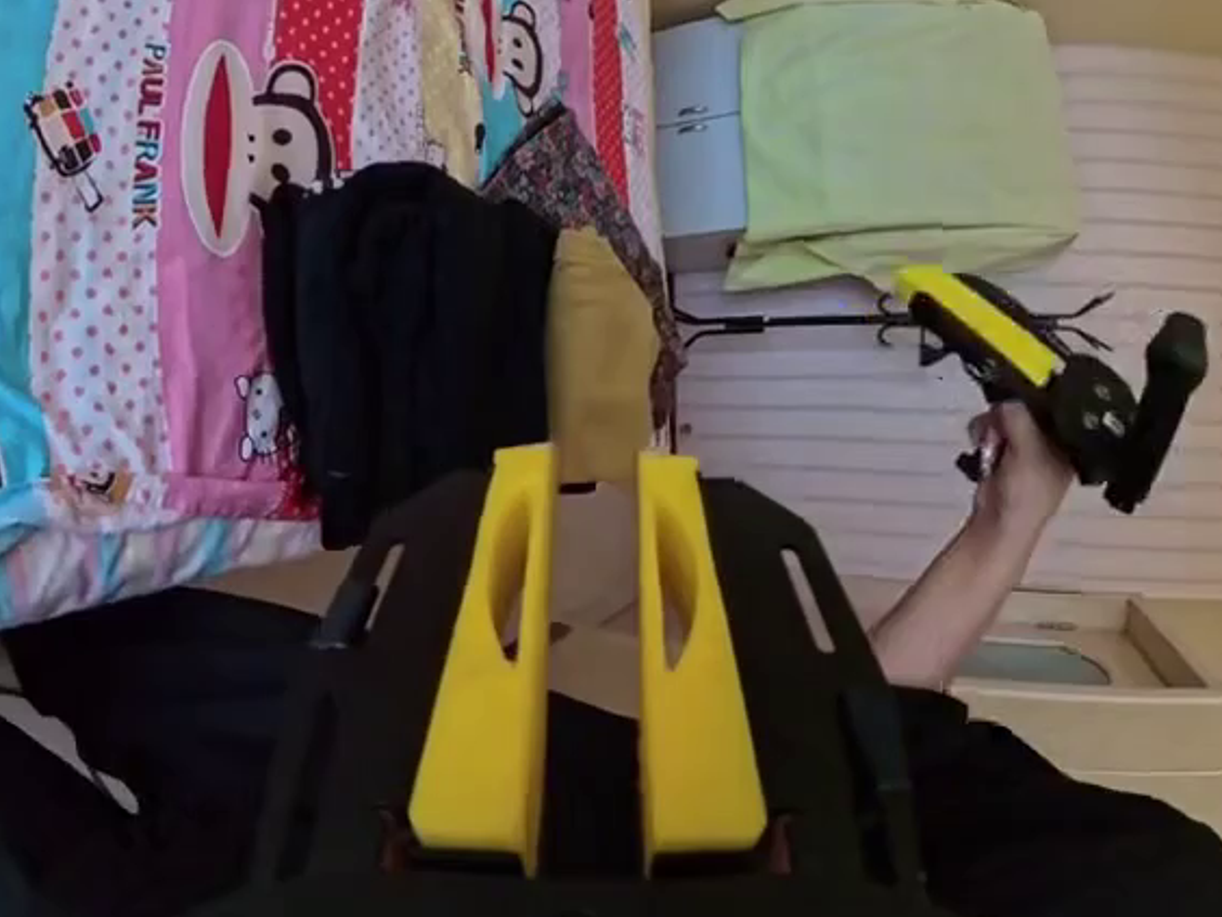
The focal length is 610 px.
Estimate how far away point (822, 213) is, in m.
1.697
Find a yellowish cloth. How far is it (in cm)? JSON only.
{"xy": [599, 328], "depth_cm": 69.8}
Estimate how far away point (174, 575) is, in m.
0.427
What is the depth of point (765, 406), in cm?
219.3
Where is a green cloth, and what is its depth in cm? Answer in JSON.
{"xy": [880, 139], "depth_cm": 160.4}
